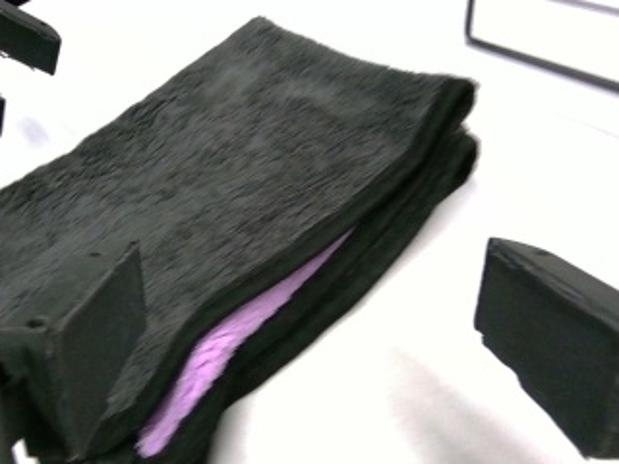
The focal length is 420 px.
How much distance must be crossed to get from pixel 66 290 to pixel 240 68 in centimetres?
17.8

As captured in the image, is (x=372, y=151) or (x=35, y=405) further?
(x=372, y=151)

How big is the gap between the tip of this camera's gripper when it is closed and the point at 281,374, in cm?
5.4

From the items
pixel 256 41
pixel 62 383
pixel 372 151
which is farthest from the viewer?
pixel 256 41

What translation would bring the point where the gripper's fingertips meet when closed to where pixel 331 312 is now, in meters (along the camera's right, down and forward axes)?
(0.009, 0.023, 0.041)

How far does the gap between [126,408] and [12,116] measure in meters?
0.251

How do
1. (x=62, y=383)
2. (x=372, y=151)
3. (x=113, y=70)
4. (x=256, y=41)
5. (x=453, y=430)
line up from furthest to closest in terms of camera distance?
(x=113, y=70)
(x=256, y=41)
(x=372, y=151)
(x=453, y=430)
(x=62, y=383)

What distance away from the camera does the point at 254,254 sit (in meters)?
0.145

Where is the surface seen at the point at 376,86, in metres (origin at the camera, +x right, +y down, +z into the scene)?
(0.029, -0.065, 0.191)

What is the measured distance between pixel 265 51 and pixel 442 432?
0.628ft

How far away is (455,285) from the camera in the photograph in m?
0.155

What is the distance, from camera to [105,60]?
0.961 ft

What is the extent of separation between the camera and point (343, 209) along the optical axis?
154 mm

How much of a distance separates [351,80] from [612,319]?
0.159 meters

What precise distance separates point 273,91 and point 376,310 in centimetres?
11.7

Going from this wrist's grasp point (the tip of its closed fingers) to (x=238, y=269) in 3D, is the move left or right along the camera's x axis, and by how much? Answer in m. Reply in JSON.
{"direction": "left", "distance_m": 0.023}

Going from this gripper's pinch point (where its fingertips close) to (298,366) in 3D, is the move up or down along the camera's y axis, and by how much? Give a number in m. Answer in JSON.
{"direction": "down", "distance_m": 0.040}

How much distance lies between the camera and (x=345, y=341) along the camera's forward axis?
0.149 metres

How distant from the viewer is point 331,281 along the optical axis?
0.504 feet

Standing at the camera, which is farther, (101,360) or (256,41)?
(256,41)

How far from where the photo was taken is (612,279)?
0.149 m

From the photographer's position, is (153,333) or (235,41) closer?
(153,333)

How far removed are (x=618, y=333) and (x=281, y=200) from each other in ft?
0.370

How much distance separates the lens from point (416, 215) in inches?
6.49

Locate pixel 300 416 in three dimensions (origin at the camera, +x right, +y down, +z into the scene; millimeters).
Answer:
(-3, 60, 136)

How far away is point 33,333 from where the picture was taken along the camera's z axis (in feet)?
0.188

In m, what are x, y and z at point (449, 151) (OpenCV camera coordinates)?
(0.054, -0.031, 0.168)
